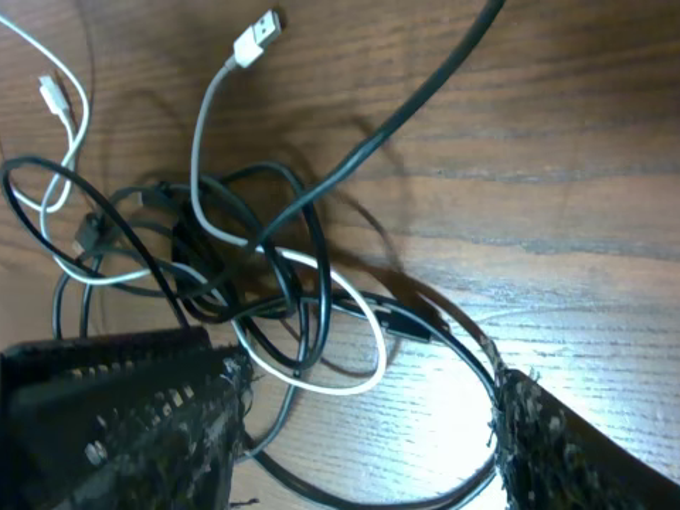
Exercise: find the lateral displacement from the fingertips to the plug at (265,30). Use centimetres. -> Left by 4.1 cm.
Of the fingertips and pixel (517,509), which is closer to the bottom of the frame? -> Pixel (517,509).
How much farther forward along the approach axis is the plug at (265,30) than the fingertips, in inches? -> 6.1 in.
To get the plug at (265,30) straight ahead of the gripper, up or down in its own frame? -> Up.
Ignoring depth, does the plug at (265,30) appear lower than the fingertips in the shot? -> No.
